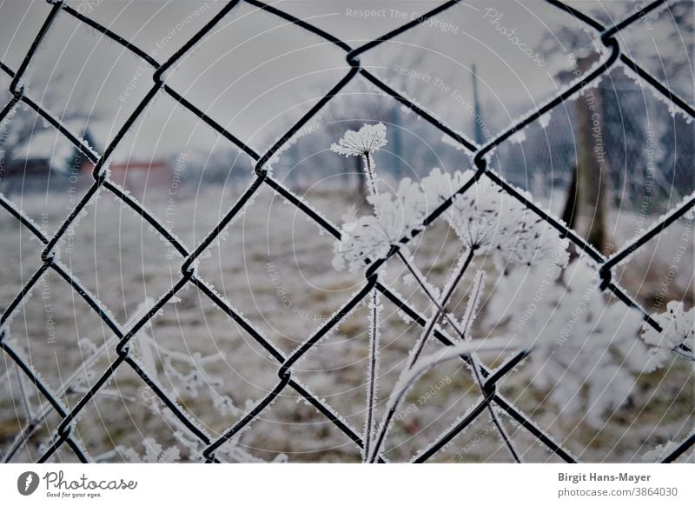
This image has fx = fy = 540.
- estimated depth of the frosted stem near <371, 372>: 26.9 cm
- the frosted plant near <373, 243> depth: 24.4 cm
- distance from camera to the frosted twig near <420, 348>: 25.7 cm
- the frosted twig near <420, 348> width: 0.3 cm
